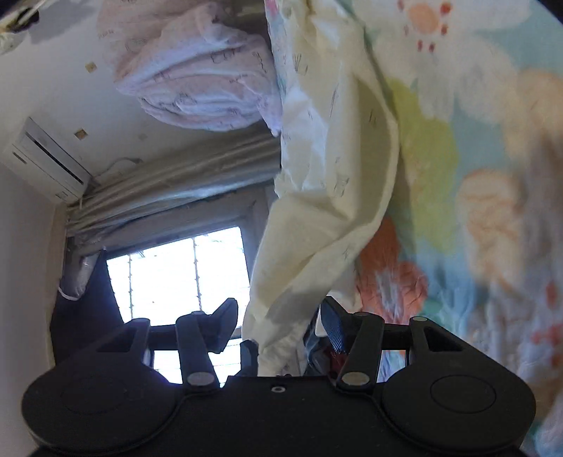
Q: How far does point (213, 147) lie from the point of view of this shot? Report lengths in meters. Return JSON.
A: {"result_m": 1.54}
Q: Estimate how far from the lens point (105, 161) is. Report lengths in meters. Return JSON.
A: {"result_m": 1.51}
Q: Depth estimate for point (236, 426), please. Report lengths in meters. Return JSON.
A: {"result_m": 0.04}
Q: Looking at this photo, what's the depth of point (244, 224)? Report lengths in meters. Return JSON.
A: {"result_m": 1.62}
Q: Report the depth value at point (93, 224). Report lengths in meters. Return JSON.
A: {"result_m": 1.54}
Q: Depth-wise, point (194, 273) or point (461, 241): which comes first? Return JSON.
A: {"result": "point (461, 241)"}
